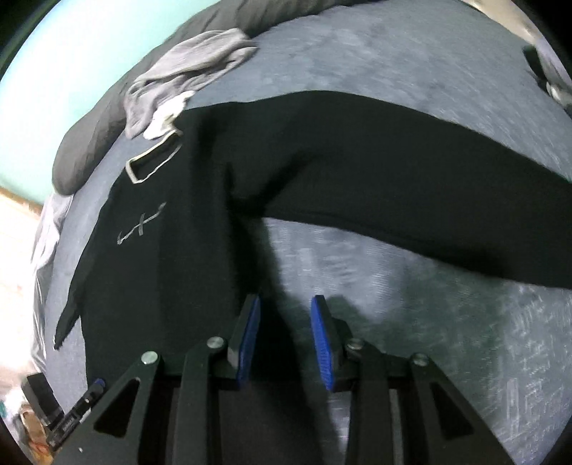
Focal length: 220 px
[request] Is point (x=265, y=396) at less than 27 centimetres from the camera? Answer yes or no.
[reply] yes
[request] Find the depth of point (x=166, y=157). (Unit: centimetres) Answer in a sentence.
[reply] The depth of point (x=166, y=157) is 30.1 centimetres.
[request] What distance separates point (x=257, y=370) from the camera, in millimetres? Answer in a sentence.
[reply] The camera sees point (x=257, y=370) at a depth of 122 millimetres.
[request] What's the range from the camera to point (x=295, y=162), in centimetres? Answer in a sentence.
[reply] The camera is separated from point (x=295, y=162) by 16.2 centimetres.
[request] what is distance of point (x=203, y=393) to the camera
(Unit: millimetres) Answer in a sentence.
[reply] The camera is separated from point (x=203, y=393) by 51 millimetres.
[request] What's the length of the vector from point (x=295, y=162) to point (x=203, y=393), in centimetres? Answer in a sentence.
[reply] The direct distance between point (x=295, y=162) and point (x=203, y=393) works out to 15.8 centimetres.
